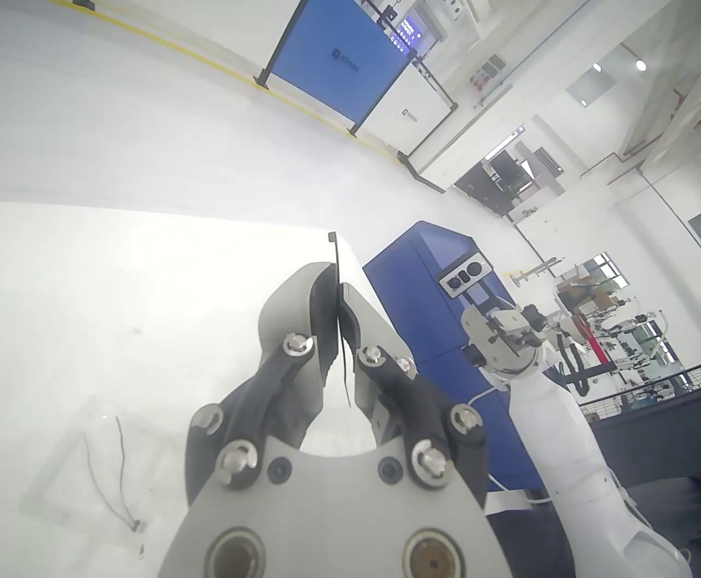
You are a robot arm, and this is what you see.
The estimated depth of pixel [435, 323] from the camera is 61.9 cm.
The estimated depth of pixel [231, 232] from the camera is 45.1 cm.
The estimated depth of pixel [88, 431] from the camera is 22.4 cm.
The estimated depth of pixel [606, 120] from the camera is 454.7 cm.
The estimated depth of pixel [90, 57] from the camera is 134.7 cm.
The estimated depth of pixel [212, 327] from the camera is 35.0 cm.
